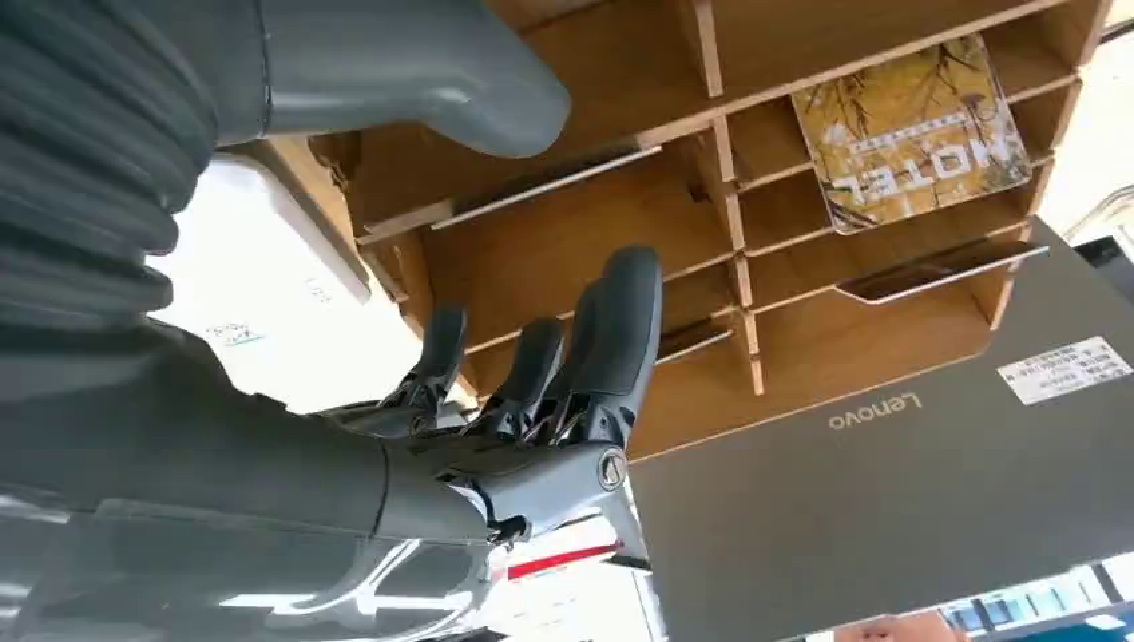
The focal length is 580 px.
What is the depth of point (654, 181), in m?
0.205
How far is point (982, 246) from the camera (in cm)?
19.6
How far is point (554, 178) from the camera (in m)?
0.157
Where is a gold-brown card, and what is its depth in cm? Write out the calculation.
Location: (915, 146)
Opposite edges: (816, 168), (1006, 105)
Size in pixels = sqrt((1006 - 816)^2 + (168 - 105)^2) = 200 px
Real size ≈ 5.4 cm
Distance from the camera = focal length * real size / size in pixels = 580 * 5.4 / 200 = 15.7 cm
